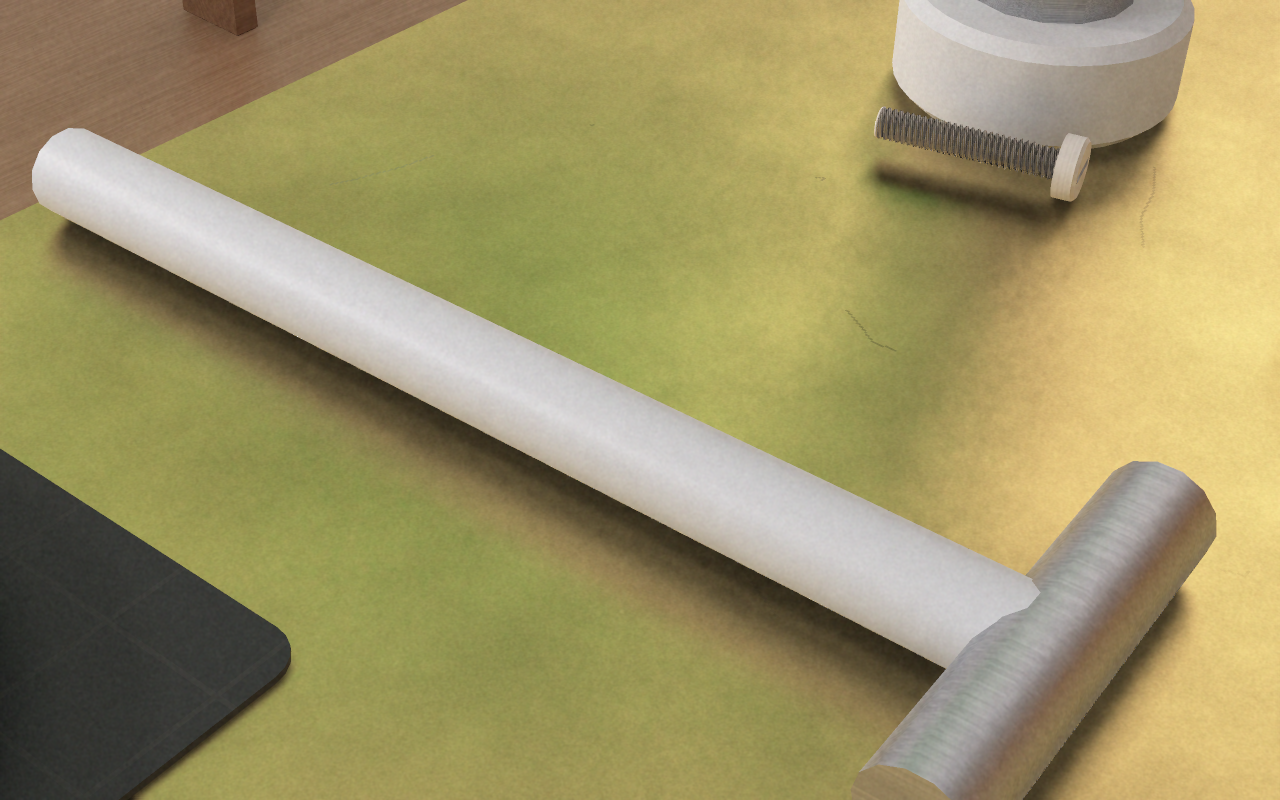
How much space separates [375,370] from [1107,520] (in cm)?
17.9

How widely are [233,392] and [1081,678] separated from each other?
22.0 centimetres

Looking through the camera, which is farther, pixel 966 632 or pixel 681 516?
pixel 681 516

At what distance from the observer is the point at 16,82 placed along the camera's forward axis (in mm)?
2478

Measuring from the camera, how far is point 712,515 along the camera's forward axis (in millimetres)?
405

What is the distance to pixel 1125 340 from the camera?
488 millimetres

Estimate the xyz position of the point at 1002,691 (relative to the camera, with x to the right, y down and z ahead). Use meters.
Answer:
(0.069, 0.056, 0.353)

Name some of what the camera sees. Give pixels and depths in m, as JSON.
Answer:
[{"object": "hammer", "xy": [708, 482], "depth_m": 0.405}]

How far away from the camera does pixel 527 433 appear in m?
0.430

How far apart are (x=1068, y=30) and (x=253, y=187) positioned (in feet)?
0.803

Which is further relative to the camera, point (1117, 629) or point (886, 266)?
point (886, 266)

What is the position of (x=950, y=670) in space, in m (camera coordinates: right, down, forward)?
(0.061, 0.053, 0.365)

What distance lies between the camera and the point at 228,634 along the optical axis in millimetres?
395

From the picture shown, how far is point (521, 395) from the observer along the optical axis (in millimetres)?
429

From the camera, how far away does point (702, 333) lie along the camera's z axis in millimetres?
487

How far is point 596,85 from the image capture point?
23.24 inches

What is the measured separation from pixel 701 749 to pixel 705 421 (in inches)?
4.16

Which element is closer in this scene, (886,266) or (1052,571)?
(1052,571)
